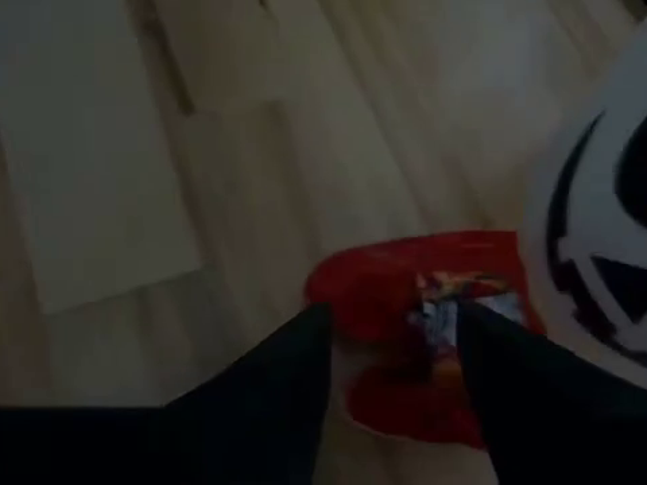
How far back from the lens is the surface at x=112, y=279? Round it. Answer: 12 cm.
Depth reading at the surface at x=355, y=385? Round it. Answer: 12 cm.
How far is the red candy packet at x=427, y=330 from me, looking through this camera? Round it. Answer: 11 cm.
